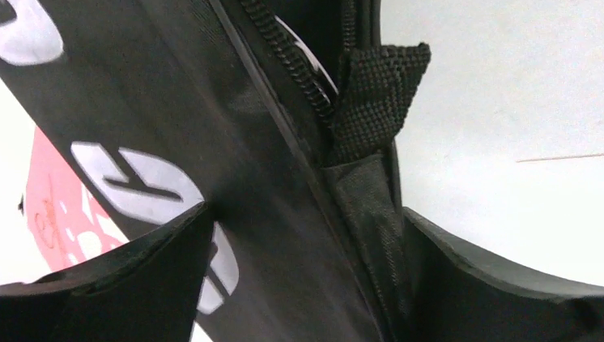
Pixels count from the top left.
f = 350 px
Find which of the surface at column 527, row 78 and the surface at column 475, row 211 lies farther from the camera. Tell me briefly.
The surface at column 475, row 211.
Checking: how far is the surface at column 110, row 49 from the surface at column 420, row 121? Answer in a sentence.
It comes to 5.1 in.
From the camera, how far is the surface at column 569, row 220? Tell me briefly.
Roughly 5.8 in.
